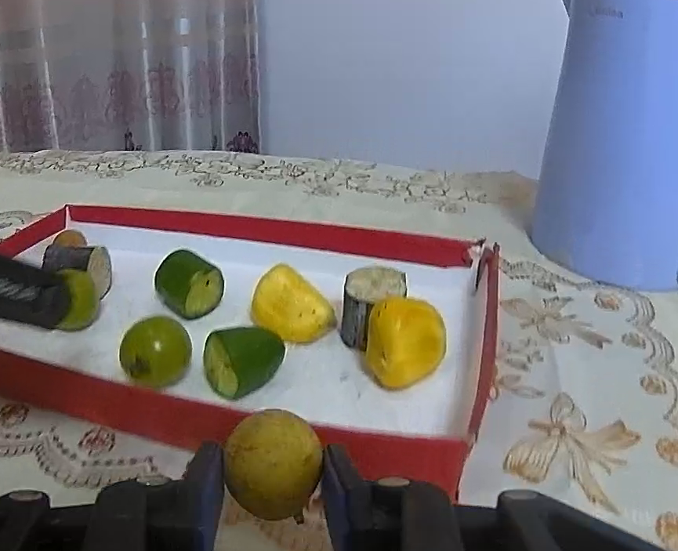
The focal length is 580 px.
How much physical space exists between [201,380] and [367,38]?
3.584 ft

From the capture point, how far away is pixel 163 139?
1298 millimetres

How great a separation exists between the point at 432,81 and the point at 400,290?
96.8 centimetres

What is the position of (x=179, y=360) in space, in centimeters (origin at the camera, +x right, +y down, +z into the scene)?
(-7.2, 3.9, 25.7)

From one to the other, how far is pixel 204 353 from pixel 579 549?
0.226m

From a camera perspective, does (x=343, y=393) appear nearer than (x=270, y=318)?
Yes

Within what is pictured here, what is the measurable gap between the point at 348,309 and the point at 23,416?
0.174 m

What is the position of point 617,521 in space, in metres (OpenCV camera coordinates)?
(0.117, 0.098, 0.205)

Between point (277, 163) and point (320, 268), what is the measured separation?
11.32 inches

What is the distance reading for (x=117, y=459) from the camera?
227 millimetres

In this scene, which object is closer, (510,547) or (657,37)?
(510,547)

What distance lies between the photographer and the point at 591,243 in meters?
0.413

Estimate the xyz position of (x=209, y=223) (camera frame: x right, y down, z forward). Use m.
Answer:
(-0.090, -0.037, 0.399)

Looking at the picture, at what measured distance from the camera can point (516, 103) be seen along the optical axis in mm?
1096

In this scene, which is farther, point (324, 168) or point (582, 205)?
point (324, 168)

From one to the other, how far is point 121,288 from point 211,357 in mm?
126

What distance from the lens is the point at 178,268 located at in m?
0.323

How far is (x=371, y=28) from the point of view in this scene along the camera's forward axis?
118.6cm

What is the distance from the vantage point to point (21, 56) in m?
0.950

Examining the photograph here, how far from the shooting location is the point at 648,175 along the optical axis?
37.7 cm

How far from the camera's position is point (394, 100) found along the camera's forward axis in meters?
1.226

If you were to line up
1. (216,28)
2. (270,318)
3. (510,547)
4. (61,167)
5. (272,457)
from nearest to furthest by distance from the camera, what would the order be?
(510,547)
(272,457)
(270,318)
(61,167)
(216,28)

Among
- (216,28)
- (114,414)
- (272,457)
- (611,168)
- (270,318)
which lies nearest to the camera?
(272,457)
